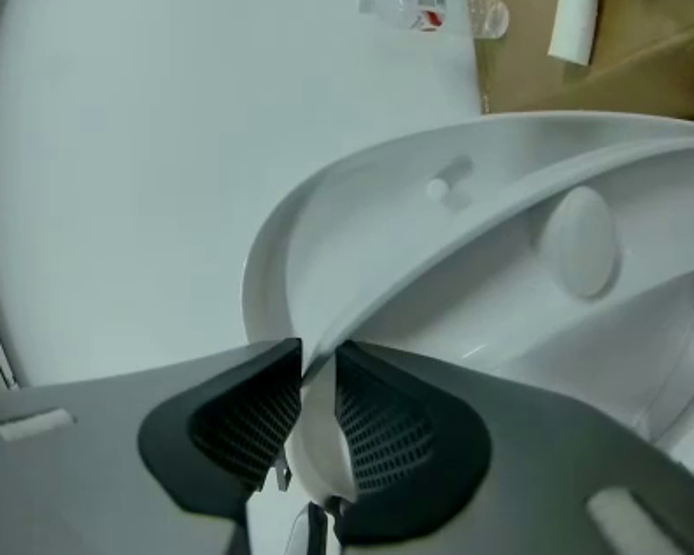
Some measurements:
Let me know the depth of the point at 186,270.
49.4 centimeters
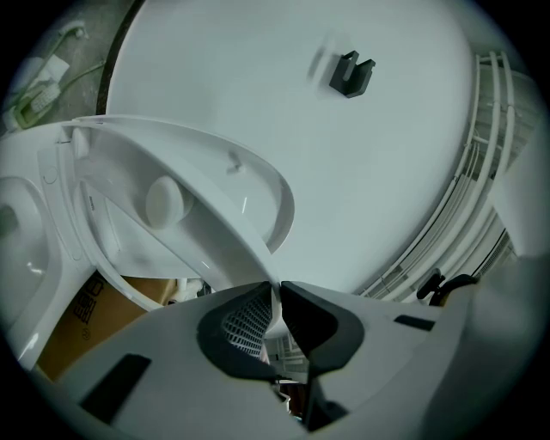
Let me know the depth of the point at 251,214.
31.9 centimeters
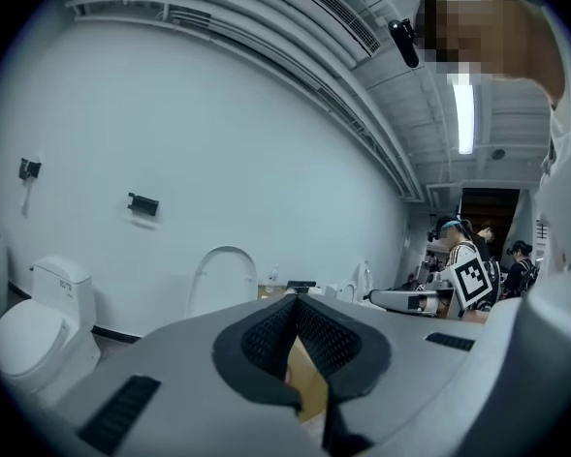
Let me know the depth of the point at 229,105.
85.2 centimeters
